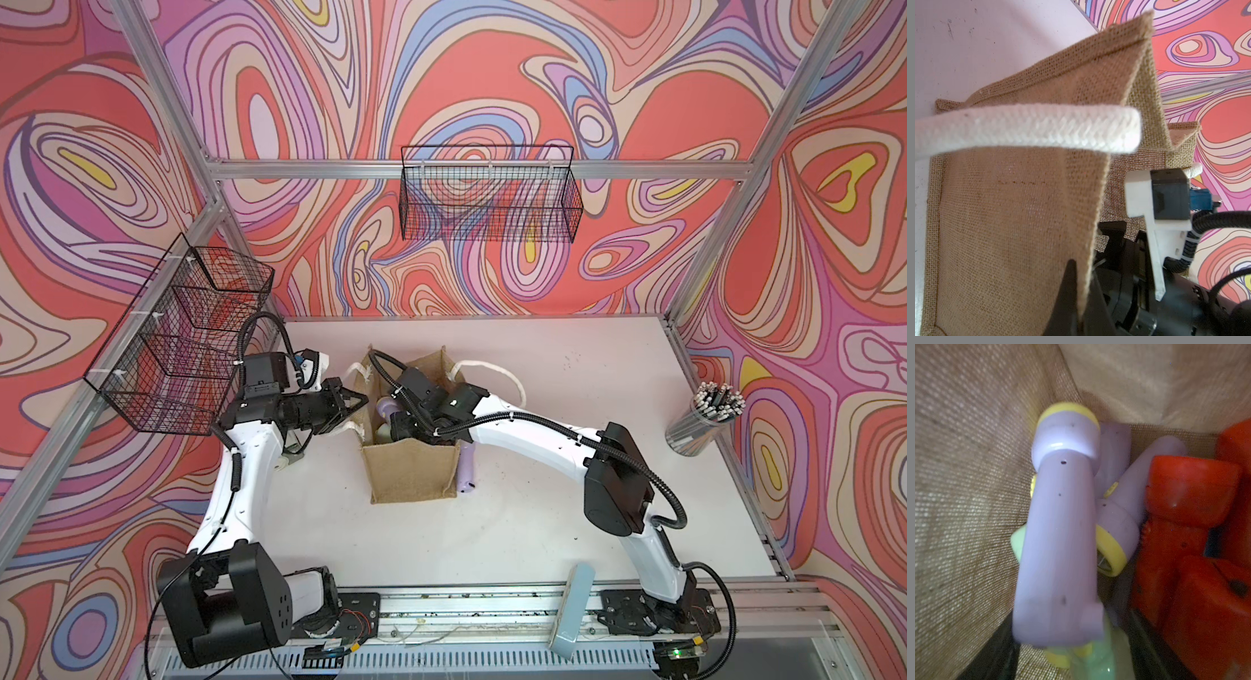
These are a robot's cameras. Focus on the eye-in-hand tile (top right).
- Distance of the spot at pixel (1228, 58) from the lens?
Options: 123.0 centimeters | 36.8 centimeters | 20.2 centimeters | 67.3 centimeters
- 67.3 centimeters
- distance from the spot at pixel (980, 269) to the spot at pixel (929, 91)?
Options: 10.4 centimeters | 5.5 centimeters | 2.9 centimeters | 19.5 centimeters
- 19.5 centimeters
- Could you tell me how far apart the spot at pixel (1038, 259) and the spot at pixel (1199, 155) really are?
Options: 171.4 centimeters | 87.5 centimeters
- 87.5 centimeters
